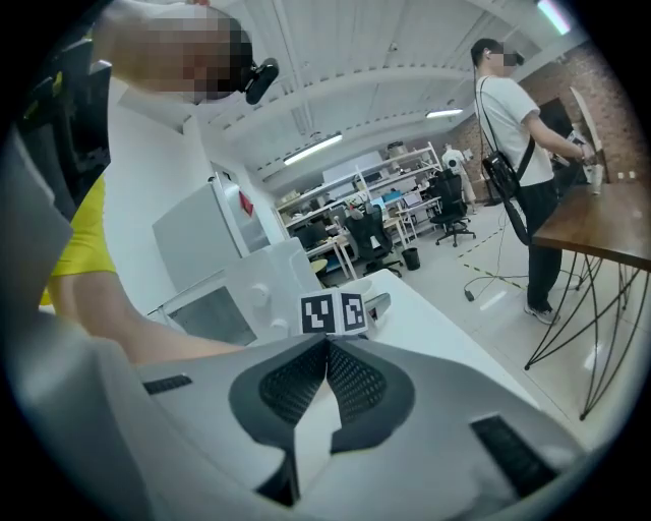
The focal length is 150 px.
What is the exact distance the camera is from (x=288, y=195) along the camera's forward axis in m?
3.112

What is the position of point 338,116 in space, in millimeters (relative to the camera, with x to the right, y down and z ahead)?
(227, -2700, 2311)

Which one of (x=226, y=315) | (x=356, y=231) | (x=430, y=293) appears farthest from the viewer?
(x=356, y=231)

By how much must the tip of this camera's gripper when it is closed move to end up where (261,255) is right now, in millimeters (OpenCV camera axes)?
(-100, -56, 138)

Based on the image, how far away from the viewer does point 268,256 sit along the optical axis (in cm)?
24.6

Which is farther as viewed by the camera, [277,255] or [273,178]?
[273,178]

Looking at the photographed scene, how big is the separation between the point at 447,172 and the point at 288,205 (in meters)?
3.110

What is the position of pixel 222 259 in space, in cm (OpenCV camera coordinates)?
(-52.4, 1.1, 68.7)

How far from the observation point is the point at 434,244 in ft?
7.794

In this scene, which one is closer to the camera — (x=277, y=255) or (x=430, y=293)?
(x=277, y=255)

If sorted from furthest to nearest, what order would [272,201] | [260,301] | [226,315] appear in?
[272,201] > [226,315] > [260,301]

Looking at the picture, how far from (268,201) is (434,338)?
138.85 inches

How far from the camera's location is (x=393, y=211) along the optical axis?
300.1cm

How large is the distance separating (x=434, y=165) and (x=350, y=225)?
2.865 metres

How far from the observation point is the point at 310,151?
8.253ft

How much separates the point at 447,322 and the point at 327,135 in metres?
3.893

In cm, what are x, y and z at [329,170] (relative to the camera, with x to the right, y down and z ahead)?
(7.7, -245.9, 397.2)

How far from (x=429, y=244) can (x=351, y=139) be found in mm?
2984

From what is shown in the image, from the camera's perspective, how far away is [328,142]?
96.50 inches

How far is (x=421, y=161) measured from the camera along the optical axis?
10.288 ft

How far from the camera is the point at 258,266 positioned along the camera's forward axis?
9.71 inches

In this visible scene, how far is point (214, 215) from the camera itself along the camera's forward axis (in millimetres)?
653

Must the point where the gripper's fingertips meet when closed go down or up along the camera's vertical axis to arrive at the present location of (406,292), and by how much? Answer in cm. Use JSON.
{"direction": "down", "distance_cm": 4.6}

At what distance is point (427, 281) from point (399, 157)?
8.980 ft

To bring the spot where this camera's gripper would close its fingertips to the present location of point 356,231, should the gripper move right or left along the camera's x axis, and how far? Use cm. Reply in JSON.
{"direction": "right", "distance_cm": 39.8}

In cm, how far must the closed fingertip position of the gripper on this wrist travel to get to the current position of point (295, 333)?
18.1

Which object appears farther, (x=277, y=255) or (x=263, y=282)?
(x=277, y=255)
